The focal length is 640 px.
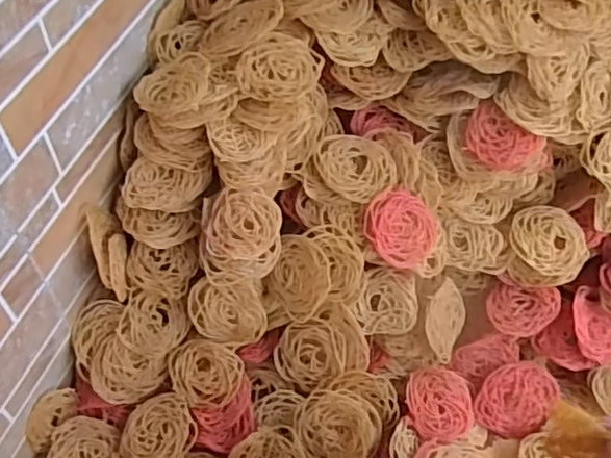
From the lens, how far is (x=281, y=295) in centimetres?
51.7

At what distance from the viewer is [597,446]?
0.395m

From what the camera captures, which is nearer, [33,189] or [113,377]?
[33,189]

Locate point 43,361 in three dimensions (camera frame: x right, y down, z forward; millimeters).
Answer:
(-208, 105, 498)

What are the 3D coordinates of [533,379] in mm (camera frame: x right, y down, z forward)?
(191, 127, 555)

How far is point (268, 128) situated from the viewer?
486 millimetres

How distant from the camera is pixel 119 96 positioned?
0.502 m

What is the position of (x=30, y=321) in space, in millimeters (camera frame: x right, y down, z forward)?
(-204, 68, 466)

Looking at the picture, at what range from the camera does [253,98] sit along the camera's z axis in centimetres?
48.6

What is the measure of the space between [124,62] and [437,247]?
29.8 cm

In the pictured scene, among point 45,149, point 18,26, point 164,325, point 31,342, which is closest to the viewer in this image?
point 18,26

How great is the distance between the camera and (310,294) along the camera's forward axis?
19.84 inches

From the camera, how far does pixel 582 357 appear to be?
56.0 cm

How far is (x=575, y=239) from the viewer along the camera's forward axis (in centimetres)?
56.9

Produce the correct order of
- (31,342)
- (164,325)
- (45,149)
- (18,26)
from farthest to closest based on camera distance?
1. (164,325)
2. (31,342)
3. (45,149)
4. (18,26)

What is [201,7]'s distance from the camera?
0.541m

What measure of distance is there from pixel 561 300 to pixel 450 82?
0.697 feet

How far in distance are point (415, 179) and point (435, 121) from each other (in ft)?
0.187

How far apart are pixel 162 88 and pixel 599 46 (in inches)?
14.00

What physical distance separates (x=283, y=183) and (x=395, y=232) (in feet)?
0.324

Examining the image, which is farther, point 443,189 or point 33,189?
point 443,189

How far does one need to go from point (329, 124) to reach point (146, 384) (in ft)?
0.887

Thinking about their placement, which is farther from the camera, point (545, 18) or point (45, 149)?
point (545, 18)
